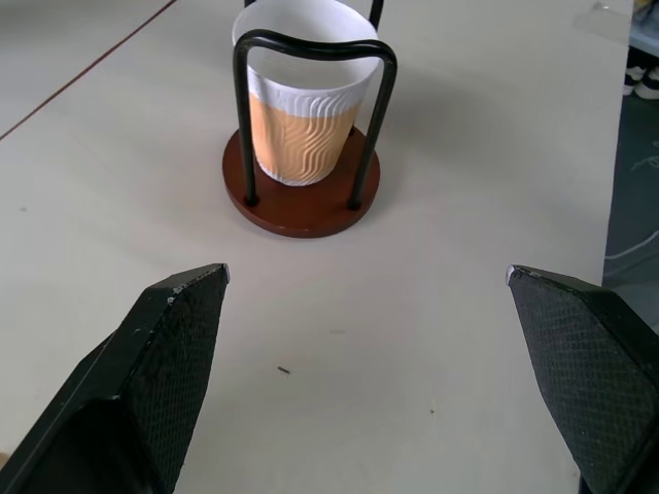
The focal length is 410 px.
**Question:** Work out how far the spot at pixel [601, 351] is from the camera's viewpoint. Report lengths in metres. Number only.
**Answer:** 0.069

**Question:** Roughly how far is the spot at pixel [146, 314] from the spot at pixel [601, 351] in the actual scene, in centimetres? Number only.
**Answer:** 7.8

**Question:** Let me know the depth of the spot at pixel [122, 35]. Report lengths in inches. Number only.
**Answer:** 12.5

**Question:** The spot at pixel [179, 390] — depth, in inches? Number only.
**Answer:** 2.8

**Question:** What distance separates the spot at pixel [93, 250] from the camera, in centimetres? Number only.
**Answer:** 23.3

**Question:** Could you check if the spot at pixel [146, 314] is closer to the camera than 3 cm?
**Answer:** no

